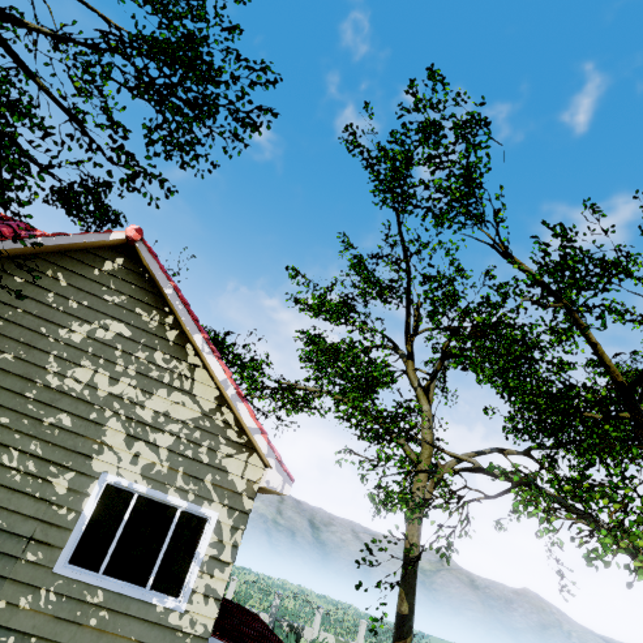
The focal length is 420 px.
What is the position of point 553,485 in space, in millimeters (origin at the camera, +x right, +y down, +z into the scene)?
(5875, 4146, 11324)

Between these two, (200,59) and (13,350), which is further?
(200,59)

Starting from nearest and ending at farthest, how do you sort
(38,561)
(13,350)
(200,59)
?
(38,561) < (13,350) < (200,59)

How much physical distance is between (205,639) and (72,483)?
10.2ft

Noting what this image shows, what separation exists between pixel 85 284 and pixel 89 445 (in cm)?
285

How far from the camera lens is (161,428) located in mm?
7168

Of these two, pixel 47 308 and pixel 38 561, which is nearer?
pixel 38 561

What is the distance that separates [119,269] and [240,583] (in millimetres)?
39644

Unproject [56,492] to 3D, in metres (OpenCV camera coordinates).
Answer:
(-4.07, 2.59, 6.33)

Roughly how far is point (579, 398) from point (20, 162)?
66.2 ft

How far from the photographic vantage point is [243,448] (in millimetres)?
7608

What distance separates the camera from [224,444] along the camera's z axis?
7.51m

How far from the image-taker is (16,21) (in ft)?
17.3

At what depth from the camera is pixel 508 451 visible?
97.2ft

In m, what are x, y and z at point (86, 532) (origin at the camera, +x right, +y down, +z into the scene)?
(-3.60, 3.19, 6.37)

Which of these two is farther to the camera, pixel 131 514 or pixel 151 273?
pixel 151 273

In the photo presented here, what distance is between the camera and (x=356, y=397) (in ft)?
58.1

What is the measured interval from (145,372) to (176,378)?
56 centimetres

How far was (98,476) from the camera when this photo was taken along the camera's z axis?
21.7ft

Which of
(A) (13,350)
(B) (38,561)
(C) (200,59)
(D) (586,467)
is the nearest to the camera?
(B) (38,561)

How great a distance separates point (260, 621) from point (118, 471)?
8825mm

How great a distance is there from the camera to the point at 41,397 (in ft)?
21.7

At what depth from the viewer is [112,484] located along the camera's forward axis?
263 inches
